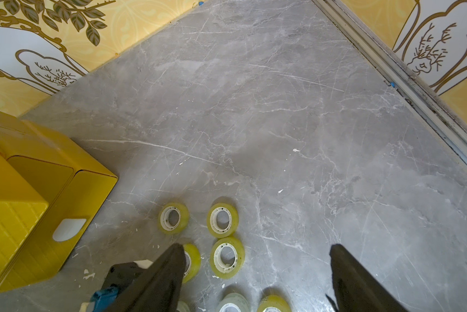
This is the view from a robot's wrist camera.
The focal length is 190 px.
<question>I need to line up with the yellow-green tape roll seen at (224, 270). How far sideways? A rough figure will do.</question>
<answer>Left 4 centimeters</answer>
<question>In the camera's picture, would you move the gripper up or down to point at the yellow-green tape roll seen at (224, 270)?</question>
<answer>Down</answer>
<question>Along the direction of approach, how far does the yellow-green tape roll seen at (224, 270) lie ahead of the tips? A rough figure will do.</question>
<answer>10 centimeters</answer>
